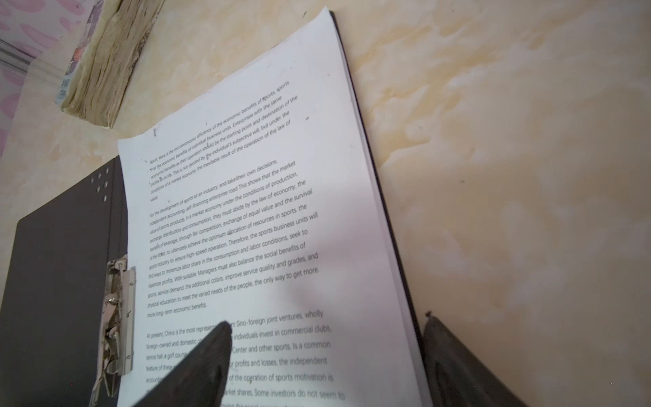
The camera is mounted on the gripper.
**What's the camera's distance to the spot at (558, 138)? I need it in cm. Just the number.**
9.0

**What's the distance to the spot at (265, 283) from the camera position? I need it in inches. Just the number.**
5.3

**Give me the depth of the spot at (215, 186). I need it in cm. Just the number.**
16.5

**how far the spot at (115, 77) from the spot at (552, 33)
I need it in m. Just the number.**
0.360

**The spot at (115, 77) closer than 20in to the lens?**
yes

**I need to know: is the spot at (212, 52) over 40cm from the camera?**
no

